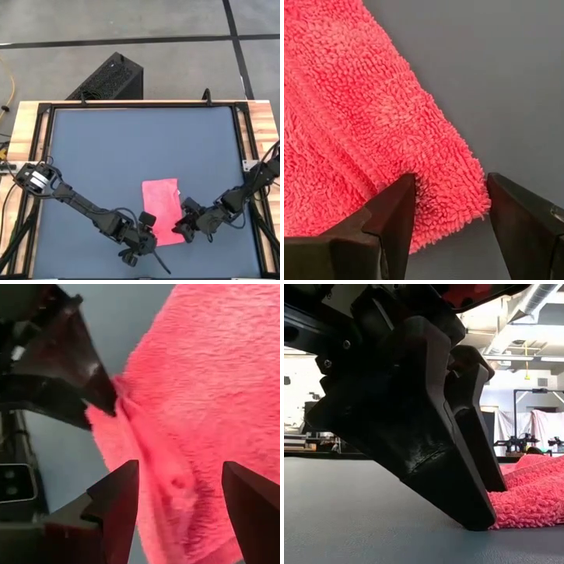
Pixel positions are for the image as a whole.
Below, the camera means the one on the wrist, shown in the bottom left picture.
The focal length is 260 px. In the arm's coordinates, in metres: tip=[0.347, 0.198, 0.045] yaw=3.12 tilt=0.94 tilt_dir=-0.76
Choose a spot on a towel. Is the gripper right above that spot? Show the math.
Towel: pixel (258, 378)
Going straight down, the gripper lands at: (227, 474)
Offset right in the image: about 0.020 m
Offset up in the image: about 0.048 m
Image right, in the arm's axes = (cos(yaw), sin(yaw)) = (cos(3.12), sin(3.12)) = (-1.000, 0.022)
Image up, in the arm's axes = (-sin(yaw), cos(yaw)) = (-0.022, -1.000)
Move = offset right * image right + offset up * image up = 0.020 * (-1.000, 0.022) + 0.048 * (-0.022, -1.000) = (-0.021, -0.048) m
Goal = tip + move = (0.347, 0.198) + (-0.021, -0.048) = (0.326, 0.150) m
Distance to move = sqrt((-0.021)^2 + (-0.048)^2) = 0.052 m
Lined up (within 0.02 m)? 0.052 >= 0.02, so no
